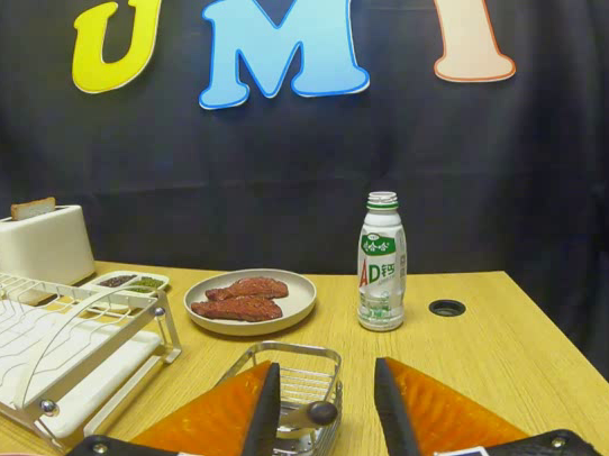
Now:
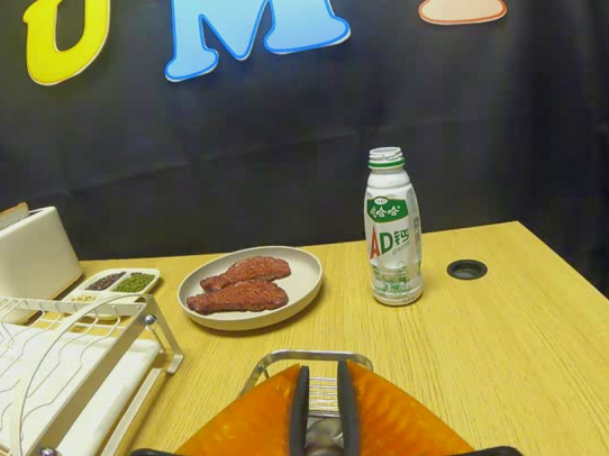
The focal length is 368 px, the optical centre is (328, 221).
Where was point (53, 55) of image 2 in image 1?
[98, 65]
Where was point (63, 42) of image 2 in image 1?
[109, 54]
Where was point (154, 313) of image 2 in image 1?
[164, 307]
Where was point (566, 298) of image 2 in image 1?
[532, 338]
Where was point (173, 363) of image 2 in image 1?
[171, 355]
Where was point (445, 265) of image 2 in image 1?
[428, 303]
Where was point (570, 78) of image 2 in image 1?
[569, 137]
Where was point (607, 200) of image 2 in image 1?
[594, 255]
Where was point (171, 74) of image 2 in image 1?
[204, 102]
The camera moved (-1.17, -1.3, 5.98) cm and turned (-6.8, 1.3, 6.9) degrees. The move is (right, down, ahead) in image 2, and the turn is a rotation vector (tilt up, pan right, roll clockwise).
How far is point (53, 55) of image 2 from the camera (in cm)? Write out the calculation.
Match in image 1: (98, 65)
Lens distortion: too large to triangulate
Estimated depth ~ 56.5 cm
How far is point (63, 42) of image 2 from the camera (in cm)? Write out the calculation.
Match in image 1: (109, 54)
Lens distortion: too large to triangulate
Estimated depth ~ 55.6 cm
